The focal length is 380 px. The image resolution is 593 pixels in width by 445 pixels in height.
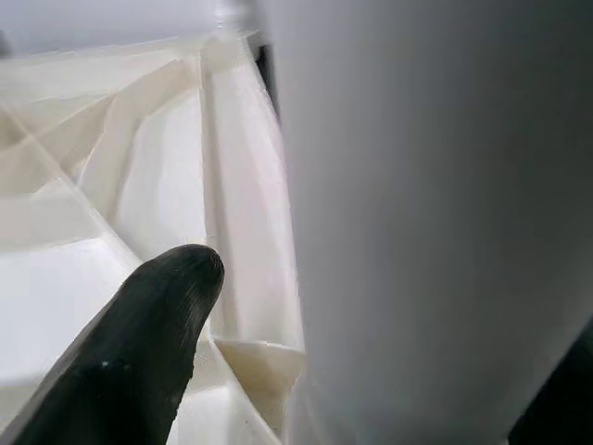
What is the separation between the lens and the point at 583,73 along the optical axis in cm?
8.3

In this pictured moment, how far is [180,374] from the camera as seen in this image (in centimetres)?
7.2

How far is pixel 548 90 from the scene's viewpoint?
0.278 feet

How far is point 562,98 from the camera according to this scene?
0.085m

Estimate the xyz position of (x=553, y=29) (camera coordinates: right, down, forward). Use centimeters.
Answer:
(5.7, -4.2, 8.2)

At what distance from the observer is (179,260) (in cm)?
9.1

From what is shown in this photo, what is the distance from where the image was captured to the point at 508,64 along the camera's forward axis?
8.6 cm

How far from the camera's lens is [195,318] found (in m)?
0.081

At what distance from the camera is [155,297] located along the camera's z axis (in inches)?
2.68

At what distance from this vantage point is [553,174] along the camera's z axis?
0.293 feet

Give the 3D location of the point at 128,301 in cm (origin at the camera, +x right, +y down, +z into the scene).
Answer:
(-3.1, 1.5, 6.9)
